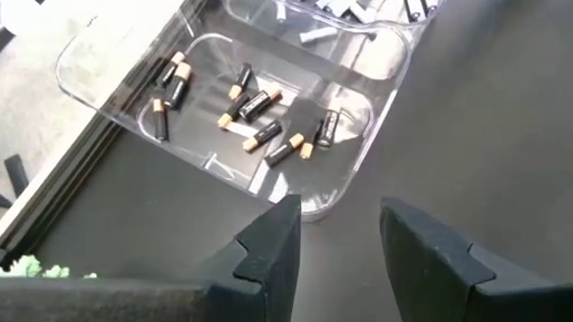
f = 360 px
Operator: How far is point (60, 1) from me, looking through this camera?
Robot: 65.2 inches.
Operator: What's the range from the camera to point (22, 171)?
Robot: It's roughly 55.1 inches from the lens.
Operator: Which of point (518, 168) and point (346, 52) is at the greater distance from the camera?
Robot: It would be point (346, 52).
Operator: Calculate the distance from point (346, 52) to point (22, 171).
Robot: The distance is about 57.4 inches.
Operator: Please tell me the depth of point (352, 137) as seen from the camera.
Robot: Roughly 14.4 inches from the viewpoint.
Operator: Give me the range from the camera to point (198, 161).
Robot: 14.8 inches or so.
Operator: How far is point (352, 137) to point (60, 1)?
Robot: Roughly 71.7 inches in a straight line.
